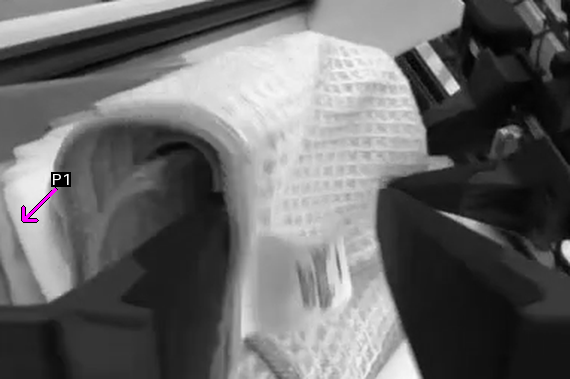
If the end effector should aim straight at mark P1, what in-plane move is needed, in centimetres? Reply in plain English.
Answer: 10.4 centimetres to the left and 4.5 centimetres down, roughly.
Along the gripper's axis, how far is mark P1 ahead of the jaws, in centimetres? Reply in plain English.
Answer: Approximately 7.1 centimetres.
